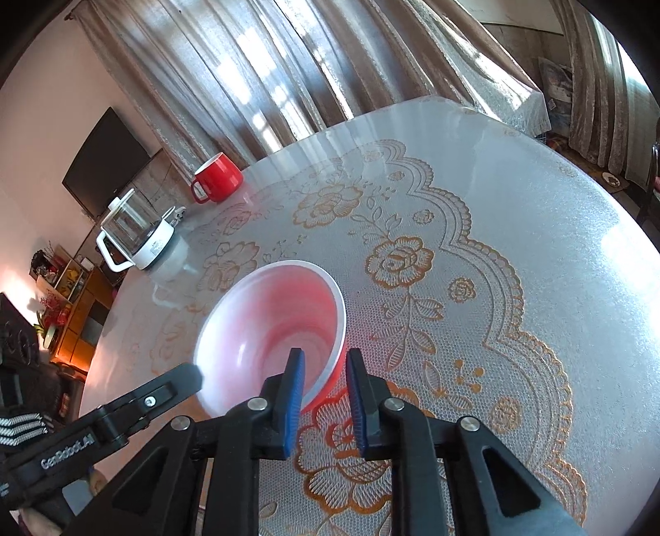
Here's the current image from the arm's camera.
camera depth of point (340, 142) - 42.6 centimeters
distance point (431, 96) to point (263, 437) - 68.5 centimeters
point (209, 206) z-depth - 52.3 centimeters
point (415, 323) compared to point (263, 437), nearer - Point (263, 437)
point (467, 140) depth (from camera) - 27.3 centimeters
camera-to-point (390, 481) distance - 11.2 centimeters
